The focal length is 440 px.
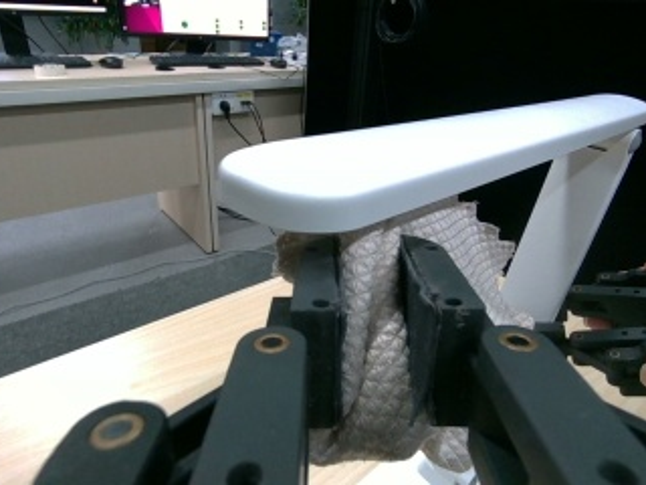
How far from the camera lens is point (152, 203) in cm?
236.8

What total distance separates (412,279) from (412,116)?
147.4 centimetres

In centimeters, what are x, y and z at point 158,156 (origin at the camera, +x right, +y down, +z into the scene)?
(-60.0, -31.3, 161.1)

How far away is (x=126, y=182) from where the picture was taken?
1.583 m

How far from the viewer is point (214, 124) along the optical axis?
1.674m

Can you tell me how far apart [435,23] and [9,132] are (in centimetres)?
129.4

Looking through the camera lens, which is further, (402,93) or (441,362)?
(402,93)

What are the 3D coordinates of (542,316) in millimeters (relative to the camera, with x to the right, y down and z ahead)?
(147, 49, 289)

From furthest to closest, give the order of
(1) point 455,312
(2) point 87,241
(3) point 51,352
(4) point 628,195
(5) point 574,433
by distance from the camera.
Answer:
(2) point 87,241
(3) point 51,352
(4) point 628,195
(1) point 455,312
(5) point 574,433

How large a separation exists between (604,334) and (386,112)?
139.1 cm

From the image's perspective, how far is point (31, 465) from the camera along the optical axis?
0.359 metres

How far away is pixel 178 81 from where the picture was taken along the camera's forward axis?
1496 mm

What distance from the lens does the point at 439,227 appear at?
11.0cm

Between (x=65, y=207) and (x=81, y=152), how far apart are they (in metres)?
0.198

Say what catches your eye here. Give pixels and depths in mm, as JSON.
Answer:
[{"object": "crumpled white waffle-weave cloth", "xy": [380, 334], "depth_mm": 87}]

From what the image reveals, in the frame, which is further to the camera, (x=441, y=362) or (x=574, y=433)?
(x=441, y=362)

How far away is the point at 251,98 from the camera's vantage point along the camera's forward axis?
1.694 metres

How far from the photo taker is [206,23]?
5.996 feet
